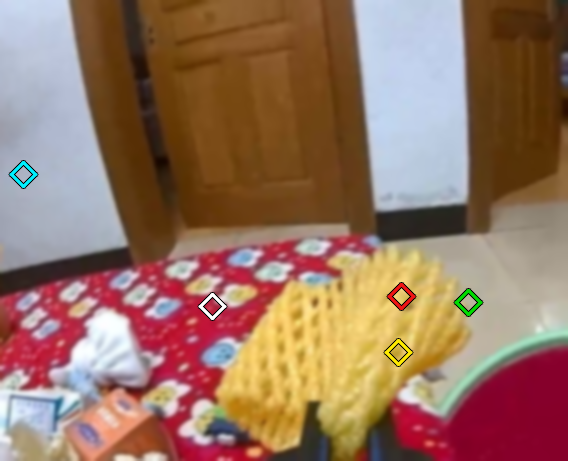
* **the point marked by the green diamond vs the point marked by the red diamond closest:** point marked by the red diamond
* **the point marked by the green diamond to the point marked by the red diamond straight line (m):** 1.254
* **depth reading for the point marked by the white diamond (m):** 0.411
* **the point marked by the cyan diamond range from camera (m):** 1.660
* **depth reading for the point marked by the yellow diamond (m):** 0.112
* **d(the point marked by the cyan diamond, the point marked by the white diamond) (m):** 1.655
